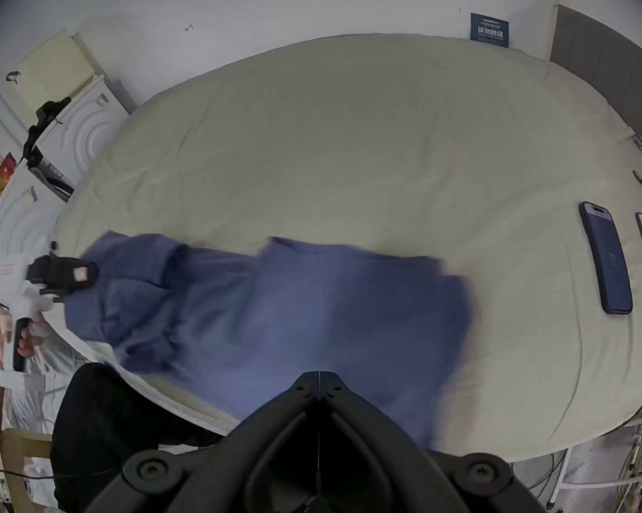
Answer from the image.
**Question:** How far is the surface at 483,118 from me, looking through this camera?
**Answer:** 27.9 centimetres

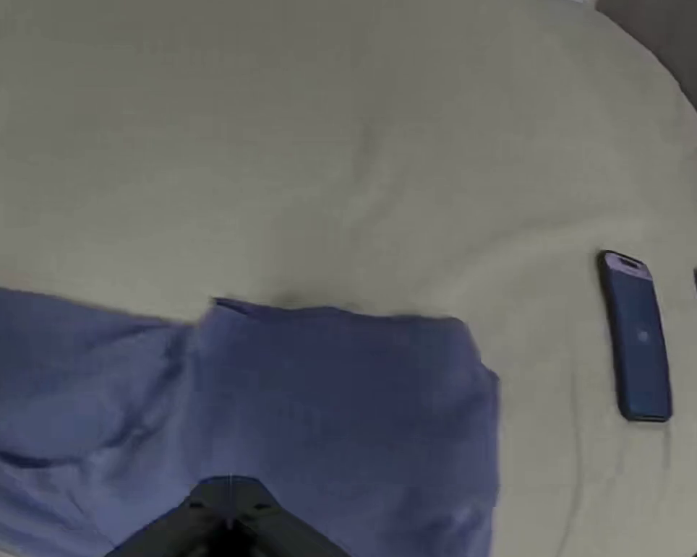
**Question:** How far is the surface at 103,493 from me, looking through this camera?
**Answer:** 15.7 centimetres

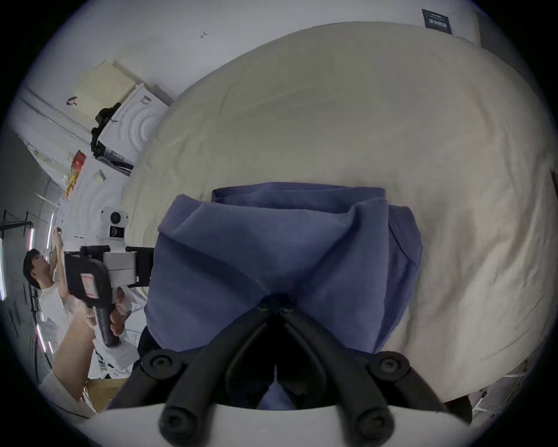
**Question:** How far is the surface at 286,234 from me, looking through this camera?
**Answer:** 10.6 centimetres

